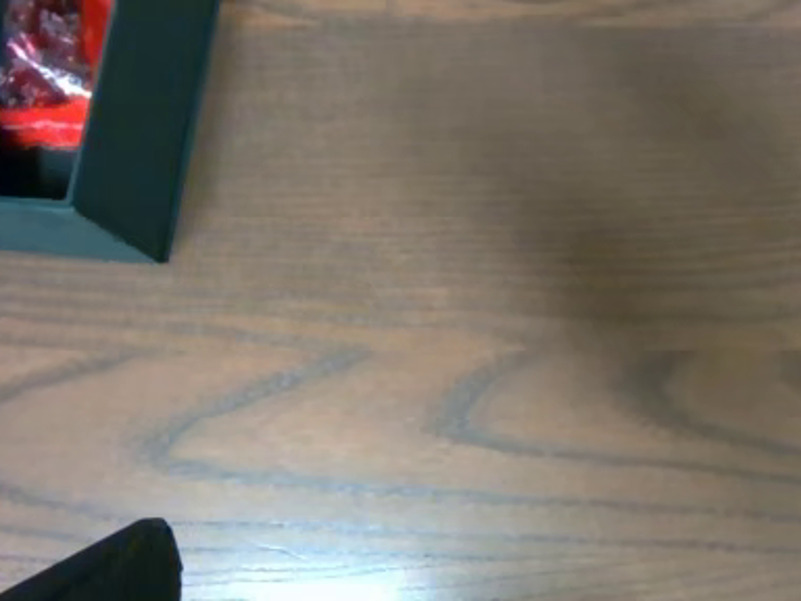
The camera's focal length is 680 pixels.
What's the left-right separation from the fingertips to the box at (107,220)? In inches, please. About 6 inches to the left.
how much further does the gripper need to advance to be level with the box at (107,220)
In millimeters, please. Around 199 millimeters to go.
